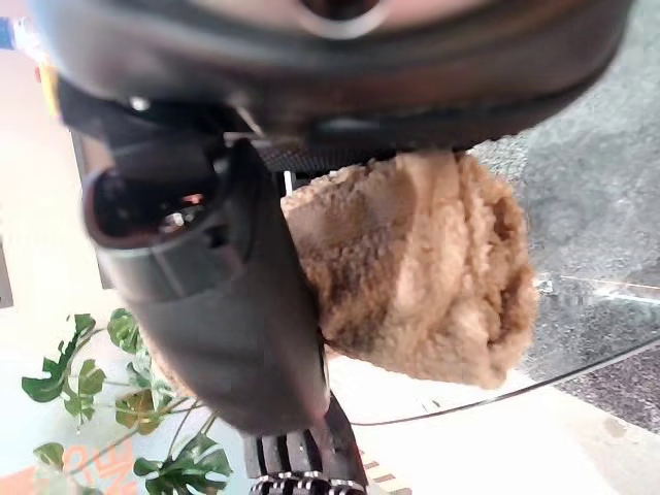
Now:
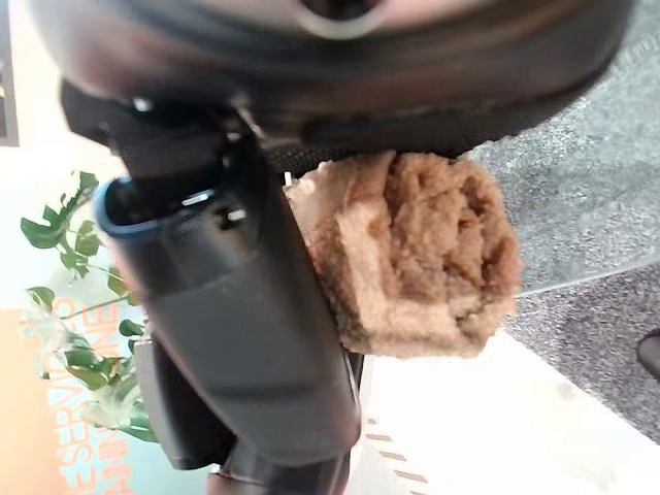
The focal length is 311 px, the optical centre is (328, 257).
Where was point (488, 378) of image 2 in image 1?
[532, 433]
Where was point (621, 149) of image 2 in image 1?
[570, 182]
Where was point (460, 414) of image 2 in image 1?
[518, 479]
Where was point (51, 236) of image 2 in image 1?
[53, 389]
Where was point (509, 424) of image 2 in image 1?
[572, 479]
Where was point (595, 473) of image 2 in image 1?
out of view
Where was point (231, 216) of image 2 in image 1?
moved
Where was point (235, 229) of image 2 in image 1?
moved
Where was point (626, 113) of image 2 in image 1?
[562, 152]
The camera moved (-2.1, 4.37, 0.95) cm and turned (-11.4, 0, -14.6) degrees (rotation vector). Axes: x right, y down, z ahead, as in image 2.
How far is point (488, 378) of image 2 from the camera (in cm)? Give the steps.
Match in image 1: (532, 433)
Lens distortion: small
With the camera's turn undone = (532, 433) rotated by (11.4, 0, 14.6) degrees = (474, 399)
Shift in y = 399 − 378 = 21 px
Pixels from centre = 399 − 257 = 142 px
Depth = (focal length × move down − pixels from centre × move ahead) ÷ shift = (311 × 4.37 − 142 × 0.95) ÷ 21 = (1359.07 − 134.9) ÷ 21 = 1224.17 ÷ 21 = 58.3 cm
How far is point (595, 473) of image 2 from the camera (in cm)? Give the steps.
Match in image 1: out of view, so can't triangulate
Estimated depth ≈ 45.7 cm
